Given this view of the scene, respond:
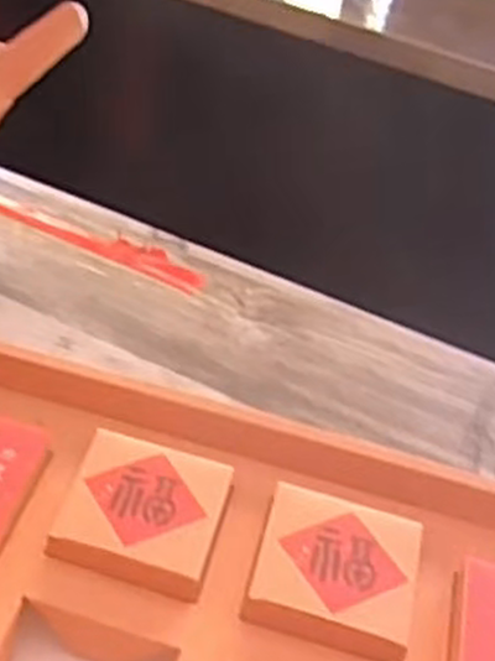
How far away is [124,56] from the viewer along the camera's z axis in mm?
1390

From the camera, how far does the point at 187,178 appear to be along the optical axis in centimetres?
144.7

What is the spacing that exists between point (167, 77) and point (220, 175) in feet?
0.535

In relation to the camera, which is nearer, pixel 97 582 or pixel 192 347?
pixel 97 582

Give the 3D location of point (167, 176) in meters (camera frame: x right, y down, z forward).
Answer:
(-0.122, -0.231, 1.439)

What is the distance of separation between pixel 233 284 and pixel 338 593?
33.7 centimetres

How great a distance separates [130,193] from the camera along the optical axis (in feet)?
4.741

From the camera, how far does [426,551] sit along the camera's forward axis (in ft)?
1.788

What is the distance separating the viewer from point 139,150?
145.1cm

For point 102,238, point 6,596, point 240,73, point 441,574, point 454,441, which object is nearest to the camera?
point 6,596

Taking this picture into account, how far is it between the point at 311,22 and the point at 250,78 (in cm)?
30.4

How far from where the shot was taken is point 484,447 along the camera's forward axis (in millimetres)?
687

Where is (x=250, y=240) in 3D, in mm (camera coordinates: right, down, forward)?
(3, -135, 1462)

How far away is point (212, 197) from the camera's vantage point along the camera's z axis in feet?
4.850

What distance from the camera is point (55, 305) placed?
72.8cm

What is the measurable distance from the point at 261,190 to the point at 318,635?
38.67 inches

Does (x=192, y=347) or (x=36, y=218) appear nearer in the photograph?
(x=192, y=347)

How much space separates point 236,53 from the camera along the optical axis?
1.354 metres

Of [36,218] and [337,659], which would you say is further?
[36,218]

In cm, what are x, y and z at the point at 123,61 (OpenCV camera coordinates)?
(-18.2, -39.1, 139.3)

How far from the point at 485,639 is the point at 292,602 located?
0.099 metres

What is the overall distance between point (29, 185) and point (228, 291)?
0.729ft

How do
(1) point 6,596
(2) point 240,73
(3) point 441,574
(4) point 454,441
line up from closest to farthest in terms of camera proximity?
(1) point 6,596
(3) point 441,574
(4) point 454,441
(2) point 240,73
